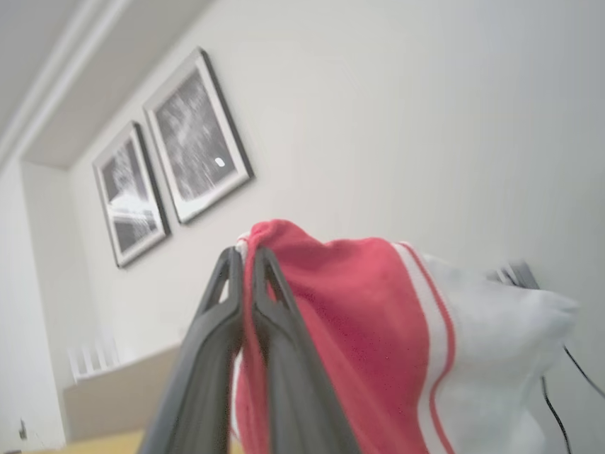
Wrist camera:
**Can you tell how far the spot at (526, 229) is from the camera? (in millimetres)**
roughly 947 mm

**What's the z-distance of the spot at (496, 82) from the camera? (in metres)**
roughly 0.998 m

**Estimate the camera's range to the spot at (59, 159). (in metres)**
roughly 1.837 m

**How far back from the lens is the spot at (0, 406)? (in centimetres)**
roughly 176.9 cm

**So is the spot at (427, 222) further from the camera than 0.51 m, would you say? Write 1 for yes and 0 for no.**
1

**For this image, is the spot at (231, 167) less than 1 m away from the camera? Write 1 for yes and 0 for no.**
0

